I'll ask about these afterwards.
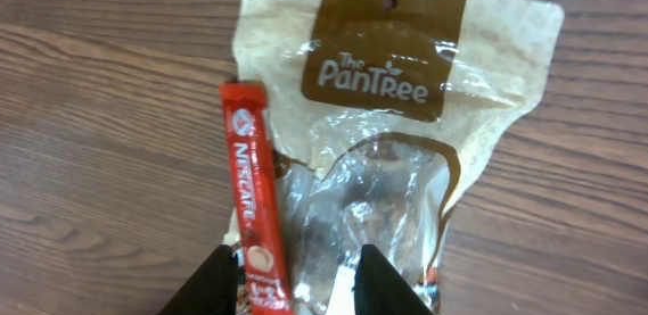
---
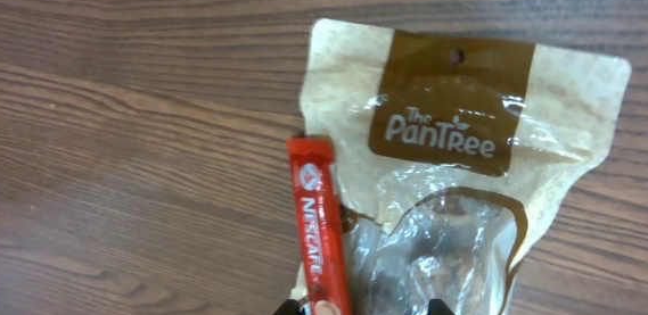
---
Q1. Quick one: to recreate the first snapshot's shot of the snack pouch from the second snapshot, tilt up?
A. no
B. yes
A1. A

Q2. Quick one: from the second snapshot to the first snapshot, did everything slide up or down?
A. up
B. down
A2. A

